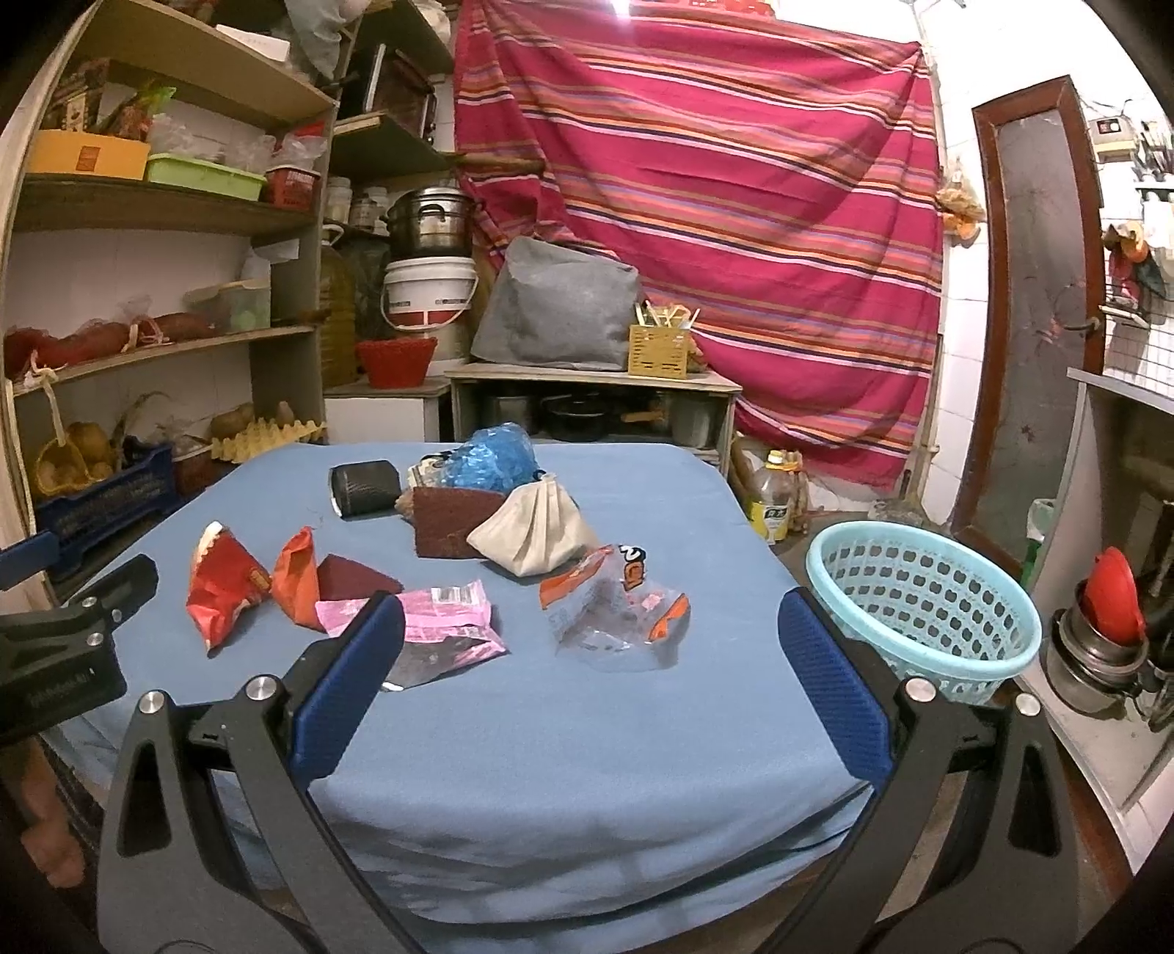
**Please tell me whether the orange wrapper at pixel column 296, row 577 or the black cup at pixel column 363, row 489 is farther from the camera.**
The black cup.

**hey which is further back, the blue plastic bag at pixel column 495, row 458 or the striped curtain at pixel column 697, row 221**
The striped curtain.

**Which of these is closer to the viewer: the red crumpled wrapper at pixel column 219, row 583 or the light blue basket at pixel column 924, row 613?**
The red crumpled wrapper.

**What's the blue plastic bag at pixel column 495, row 458's width in centimeters? A rough figure will do.**
8 cm.

**Calculate the distance from the red crumpled wrapper at pixel column 219, row 583 to the pink wrapper at pixel column 440, row 621. [centimeters] A rough figure will do.**
18 cm.

